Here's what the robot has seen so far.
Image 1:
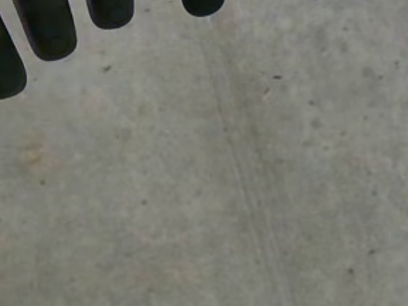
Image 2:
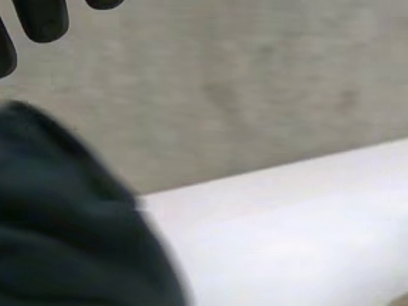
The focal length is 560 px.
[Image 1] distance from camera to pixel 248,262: 701 mm
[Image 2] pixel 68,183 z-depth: 256 mm
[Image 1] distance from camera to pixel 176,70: 716 mm
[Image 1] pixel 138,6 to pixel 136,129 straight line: 156 mm
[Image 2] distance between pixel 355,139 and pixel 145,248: 556 mm
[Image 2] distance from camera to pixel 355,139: 781 mm
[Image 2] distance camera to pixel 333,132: 769 mm
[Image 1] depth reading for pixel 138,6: 718 mm
